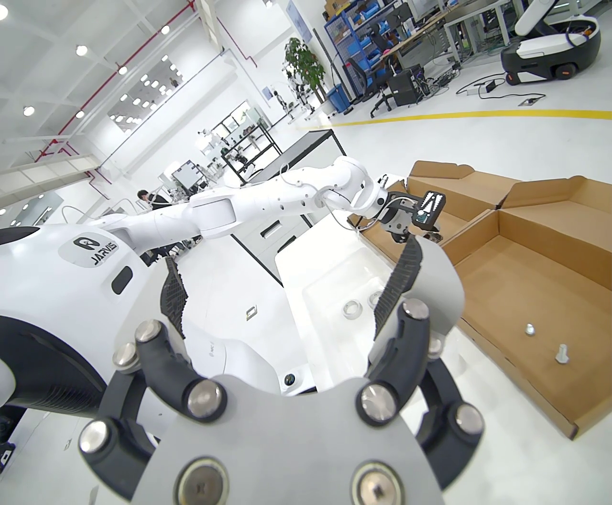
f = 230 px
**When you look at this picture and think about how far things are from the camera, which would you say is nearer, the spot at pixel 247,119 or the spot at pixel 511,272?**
spot at pixel 511,272

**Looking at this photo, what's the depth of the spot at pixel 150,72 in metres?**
5.09

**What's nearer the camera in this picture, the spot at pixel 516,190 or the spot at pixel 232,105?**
spot at pixel 516,190

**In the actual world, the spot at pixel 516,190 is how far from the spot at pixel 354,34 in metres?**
4.44

